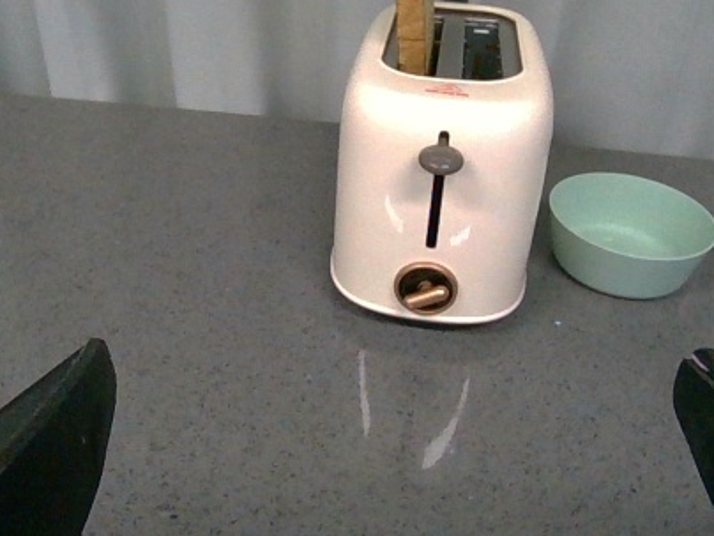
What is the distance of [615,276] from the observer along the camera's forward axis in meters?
0.498

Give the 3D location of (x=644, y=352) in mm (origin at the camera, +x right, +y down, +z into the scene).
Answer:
(185, 54, 467)

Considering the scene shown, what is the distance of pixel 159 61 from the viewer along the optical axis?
0.744 metres

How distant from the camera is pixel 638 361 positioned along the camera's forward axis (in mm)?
461

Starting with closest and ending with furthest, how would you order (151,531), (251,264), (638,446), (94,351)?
(94,351) < (151,531) < (638,446) < (251,264)

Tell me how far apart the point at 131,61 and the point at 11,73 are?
6.03 inches

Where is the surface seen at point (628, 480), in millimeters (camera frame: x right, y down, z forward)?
(142, 111, 384)

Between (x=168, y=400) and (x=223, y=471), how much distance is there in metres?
0.063

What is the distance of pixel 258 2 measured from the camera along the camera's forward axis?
67.9cm

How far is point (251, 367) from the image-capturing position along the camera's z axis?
1.444 ft

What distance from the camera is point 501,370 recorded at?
0.448 meters

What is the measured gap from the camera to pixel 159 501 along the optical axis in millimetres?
358

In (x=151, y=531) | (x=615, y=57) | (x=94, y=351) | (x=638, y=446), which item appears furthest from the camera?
(x=615, y=57)

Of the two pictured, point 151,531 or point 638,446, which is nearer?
point 151,531

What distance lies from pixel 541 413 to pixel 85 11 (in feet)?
1.951

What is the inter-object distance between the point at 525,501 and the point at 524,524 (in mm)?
14

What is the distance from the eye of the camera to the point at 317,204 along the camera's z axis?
60.6 centimetres

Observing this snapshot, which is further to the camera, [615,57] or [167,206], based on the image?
[615,57]

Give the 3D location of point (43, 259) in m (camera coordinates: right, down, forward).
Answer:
(-0.239, -0.007, 0.526)

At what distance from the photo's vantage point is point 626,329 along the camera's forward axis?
0.487 metres

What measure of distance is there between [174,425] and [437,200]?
7.65 inches

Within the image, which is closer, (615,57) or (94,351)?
(94,351)

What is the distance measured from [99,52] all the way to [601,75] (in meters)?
0.521
